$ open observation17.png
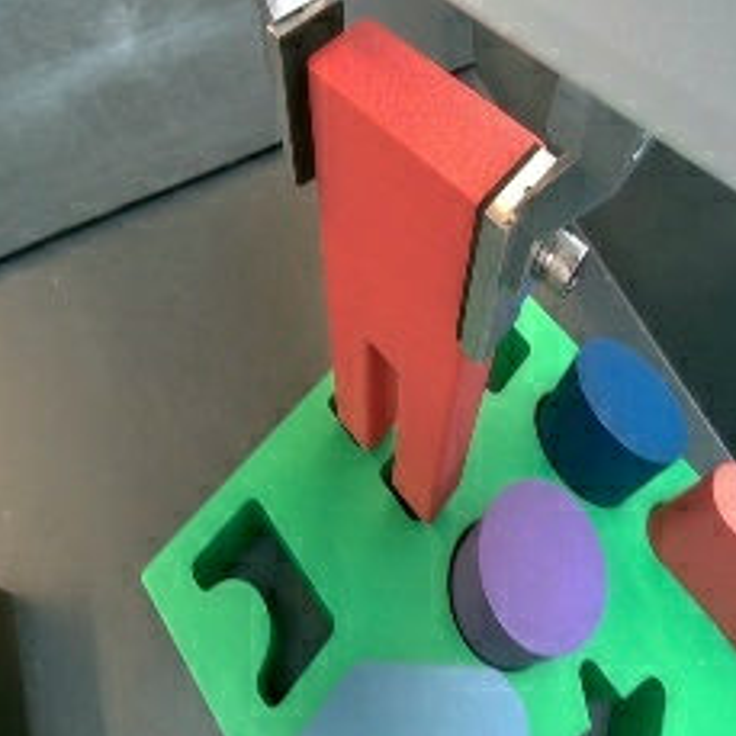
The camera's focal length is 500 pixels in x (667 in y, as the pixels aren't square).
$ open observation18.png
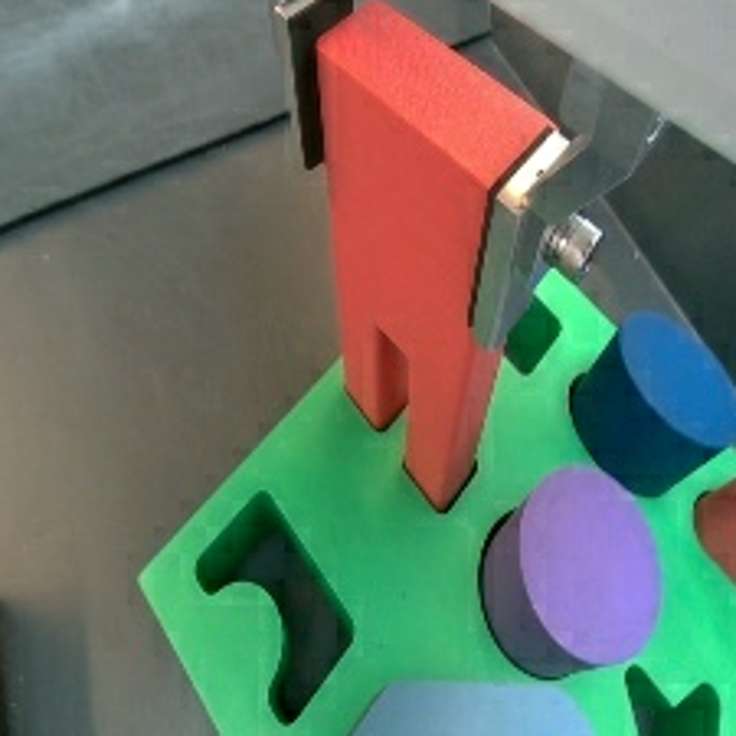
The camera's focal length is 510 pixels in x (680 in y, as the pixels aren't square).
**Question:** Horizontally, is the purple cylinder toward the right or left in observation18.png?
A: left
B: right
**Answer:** B: right

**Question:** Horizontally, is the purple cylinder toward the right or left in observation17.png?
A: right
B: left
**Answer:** A: right

